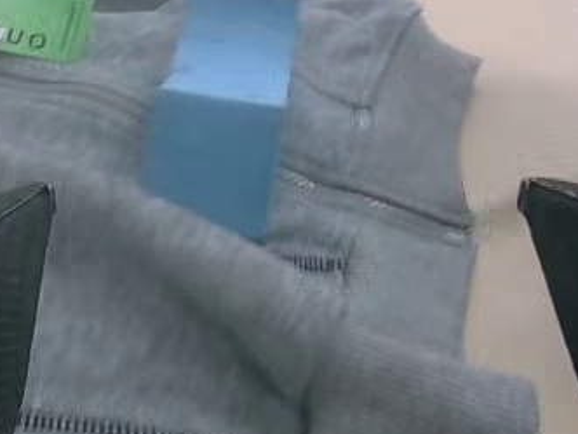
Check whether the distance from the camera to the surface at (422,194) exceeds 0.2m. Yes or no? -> yes
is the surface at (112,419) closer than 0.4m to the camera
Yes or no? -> yes
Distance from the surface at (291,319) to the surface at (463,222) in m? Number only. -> 0.132
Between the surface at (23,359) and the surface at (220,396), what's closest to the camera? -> surface at (23,359)
